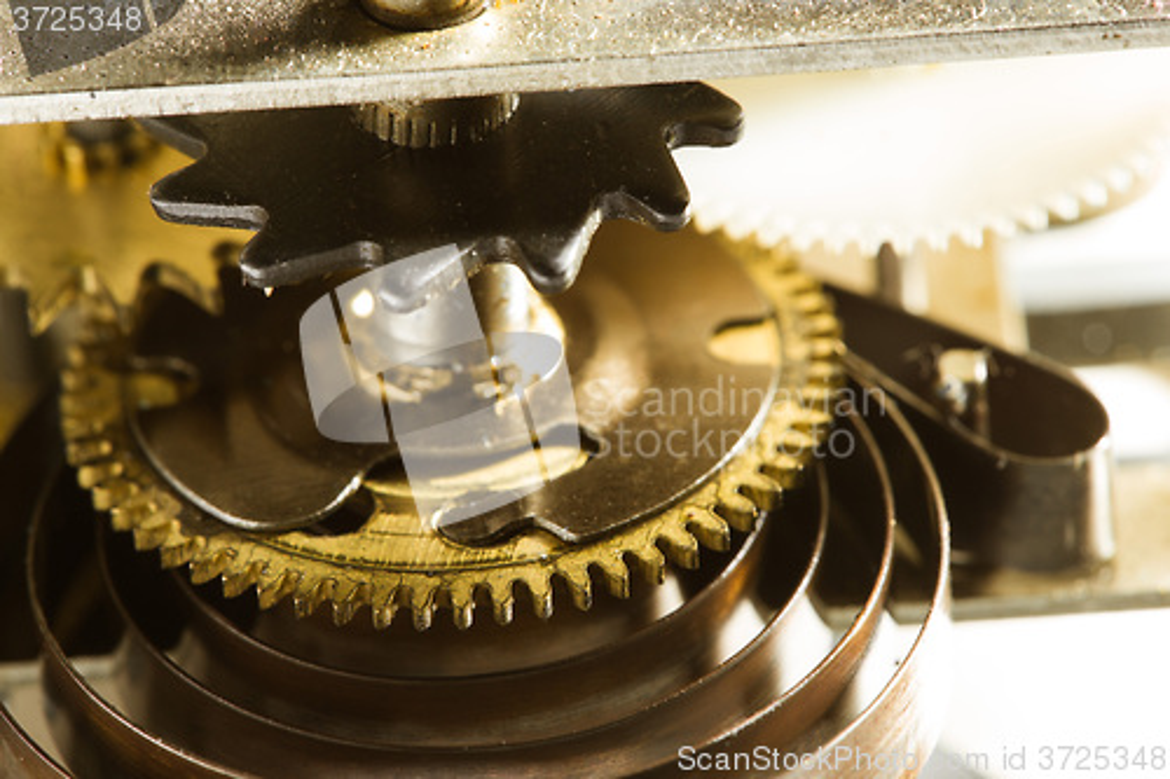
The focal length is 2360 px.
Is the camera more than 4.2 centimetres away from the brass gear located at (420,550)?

Yes

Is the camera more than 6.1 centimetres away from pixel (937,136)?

Yes

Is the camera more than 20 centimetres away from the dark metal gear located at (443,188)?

No

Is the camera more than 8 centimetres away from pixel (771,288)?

Yes

